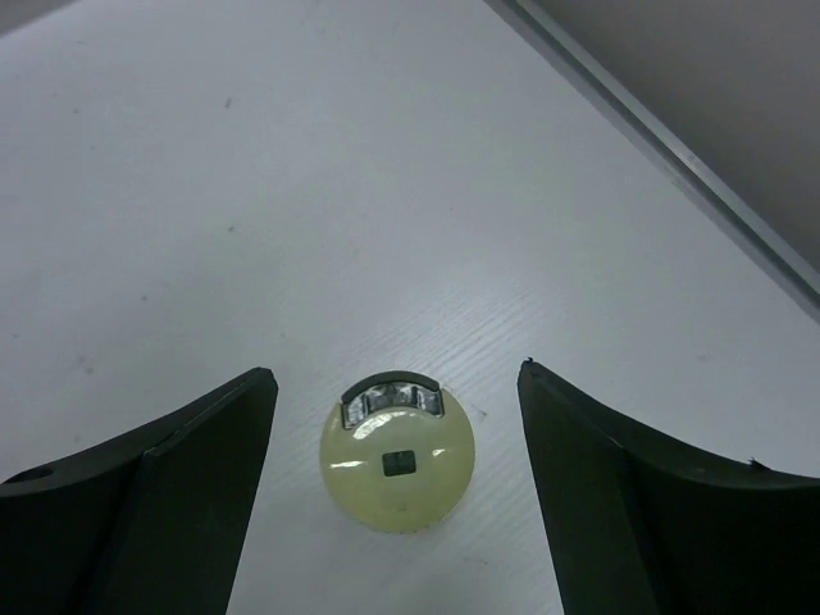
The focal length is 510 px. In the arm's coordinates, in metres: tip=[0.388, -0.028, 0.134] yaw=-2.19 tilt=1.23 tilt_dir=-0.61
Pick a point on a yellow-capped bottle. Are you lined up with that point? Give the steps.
Yellow-capped bottle: at (397, 465)
Spot straight below the gripper: (396, 382)
Error right in the image ≈ 0.001 m
Error up in the image ≈ -0.025 m
Image right, in the arm's axes = (cos(yaw), sin(yaw)) = (cos(-2.19), sin(-2.19)) = (-0.580, -0.814)
Image up, in the arm's axes = (-sin(yaw), cos(yaw)) = (0.814, -0.580)
Move = error right × image right + error up × image up = 0.001 × (-0.580, -0.814) + (-0.025) × (0.814, -0.580) = (-0.021, 0.014) m
Target = tip + move = (0.388, -0.028) + (-0.021, 0.014) = (0.367, -0.014) m
Distance to move = √((-0.021)² + 0.014²) = 0.025 m
Lined up (within 0.02 m)? 0.025 ≥ 0.02, so no
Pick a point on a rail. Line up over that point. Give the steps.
Rail: at (666, 154)
Spot straight below the gripper: (396, 382)
Error right in the image ≈ 0.164 m
Error up in the image ≈ 0.168 m
Image right, in the arm's axes = (cos(yaw), sin(yaw)) = (cos(-2.19), sin(-2.19)) = (-0.580, -0.814)
Image up, in the arm's axes = (-sin(yaw), cos(yaw)) = (0.814, -0.580)
Move = error right × image right + error up × image up = 0.164 × (-0.580, -0.814) + 0.168 × (0.814, -0.580) = (0.042, -0.231) m
Target = tip + move = (0.388, -0.028) + (0.042, -0.231) = (0.430, -0.259) m
Distance to move = √(0.042² + (-0.231)²) = 0.235 m
Lined up to begin with (within 0.02 m)? 0.235 ≥ 0.02, so no
